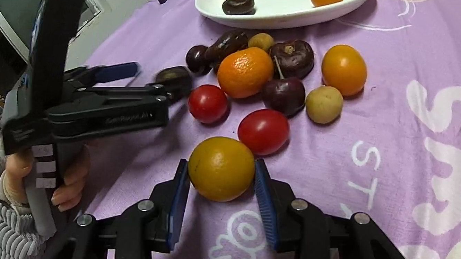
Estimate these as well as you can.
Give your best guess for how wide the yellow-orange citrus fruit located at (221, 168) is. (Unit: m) 0.036 m
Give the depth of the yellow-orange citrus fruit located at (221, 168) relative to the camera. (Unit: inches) 4.1 in
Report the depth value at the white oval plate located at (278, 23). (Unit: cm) 18.3 cm
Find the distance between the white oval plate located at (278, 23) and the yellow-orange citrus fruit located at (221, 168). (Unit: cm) 14.6 cm
